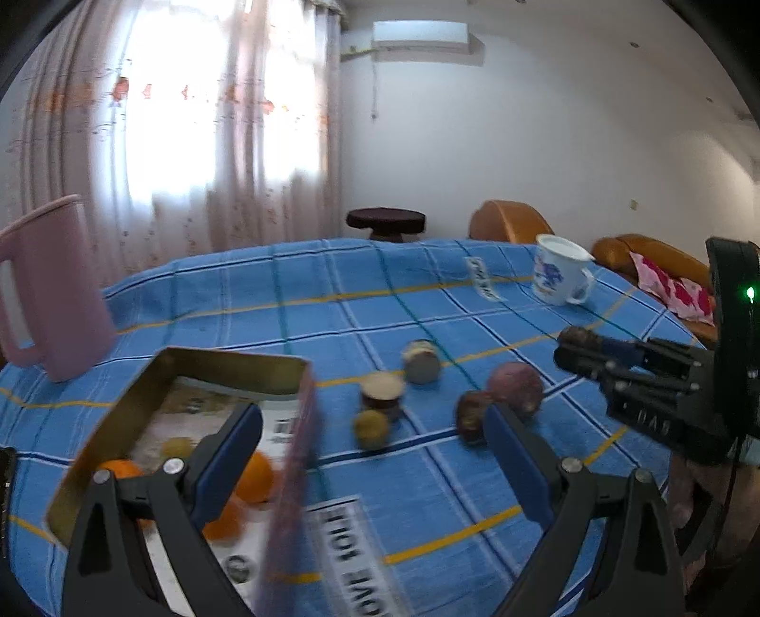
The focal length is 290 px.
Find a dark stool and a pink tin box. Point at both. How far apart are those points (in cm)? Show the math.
Dark stool: at (386, 220), depth ≈ 197.3 cm
Pink tin box: at (289, 455), depth ≈ 13.8 cm
Gap in the image plane ≈ 82.4 cm
Depth gap = 197.3 - 13.8 = 183.5 cm
Straight-line distance = sqrt(gap in the image plane^2 + depth gap^2) = sqrt(82.4^2 + 183.5^2) = 201.2 cm
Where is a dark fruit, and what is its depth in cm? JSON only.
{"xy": [470, 416], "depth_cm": 19.4}
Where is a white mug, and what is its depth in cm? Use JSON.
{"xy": [558, 278], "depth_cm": 38.9}
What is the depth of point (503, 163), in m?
2.004
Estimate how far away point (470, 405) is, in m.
0.198
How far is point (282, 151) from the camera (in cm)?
154.1
